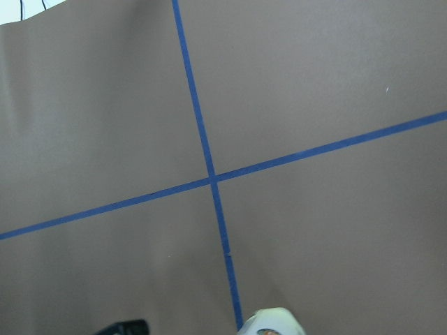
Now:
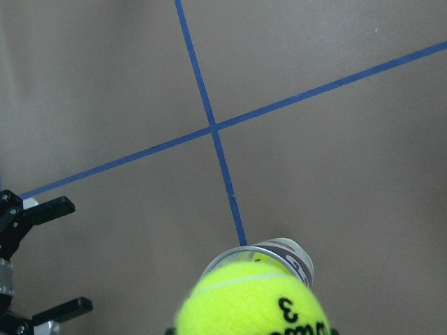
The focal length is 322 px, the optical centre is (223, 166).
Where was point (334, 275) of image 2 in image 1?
out of view
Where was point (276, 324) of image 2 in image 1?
out of view
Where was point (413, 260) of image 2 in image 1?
out of view
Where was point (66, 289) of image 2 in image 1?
out of view
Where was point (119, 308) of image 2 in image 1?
out of view
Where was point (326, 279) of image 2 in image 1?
out of view
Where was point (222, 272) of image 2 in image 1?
out of view
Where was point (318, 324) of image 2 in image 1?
out of view
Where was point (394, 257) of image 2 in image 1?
out of view
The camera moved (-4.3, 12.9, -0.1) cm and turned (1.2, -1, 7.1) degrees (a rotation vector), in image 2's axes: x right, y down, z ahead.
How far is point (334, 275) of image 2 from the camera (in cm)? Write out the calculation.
Match in image 1: out of view, so can't triangulate
Depth ≈ 39.4 cm
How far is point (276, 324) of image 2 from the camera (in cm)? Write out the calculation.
Match in image 1: out of view, so can't triangulate
Depth ≈ 10.5 cm
